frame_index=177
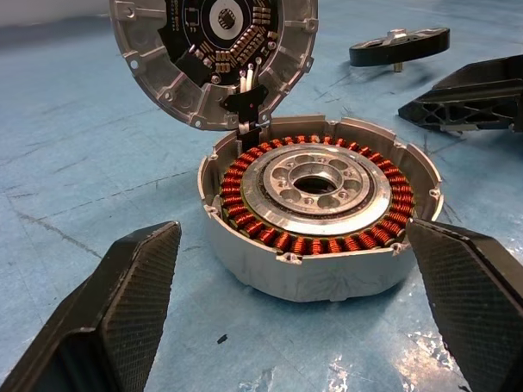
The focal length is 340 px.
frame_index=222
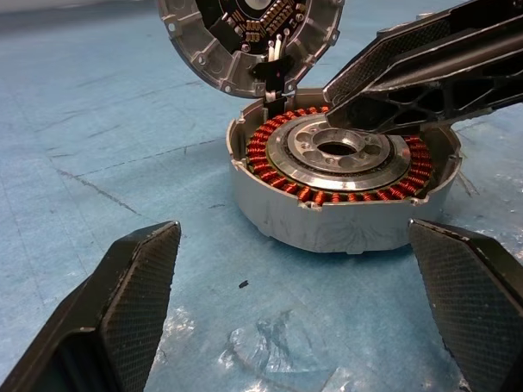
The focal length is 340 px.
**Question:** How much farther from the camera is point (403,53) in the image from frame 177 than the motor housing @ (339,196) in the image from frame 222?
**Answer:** 15.1 cm

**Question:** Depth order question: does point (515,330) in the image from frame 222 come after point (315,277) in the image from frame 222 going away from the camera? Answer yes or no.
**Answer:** No

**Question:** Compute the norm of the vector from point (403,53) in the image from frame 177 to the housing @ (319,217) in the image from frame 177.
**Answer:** 21.9 cm

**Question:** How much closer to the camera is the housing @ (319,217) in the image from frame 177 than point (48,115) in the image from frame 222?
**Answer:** 10.8 cm

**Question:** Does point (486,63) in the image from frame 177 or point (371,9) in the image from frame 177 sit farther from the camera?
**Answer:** Point (371,9) in the image from frame 177

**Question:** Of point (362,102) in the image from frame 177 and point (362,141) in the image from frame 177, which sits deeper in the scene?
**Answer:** Point (362,102) in the image from frame 177

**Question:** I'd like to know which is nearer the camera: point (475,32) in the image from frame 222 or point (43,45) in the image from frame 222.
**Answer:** Point (475,32) in the image from frame 222

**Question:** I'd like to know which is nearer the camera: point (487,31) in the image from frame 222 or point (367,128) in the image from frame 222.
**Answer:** Point (487,31) in the image from frame 222

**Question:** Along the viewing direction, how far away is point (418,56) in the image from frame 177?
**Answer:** 27.8 cm

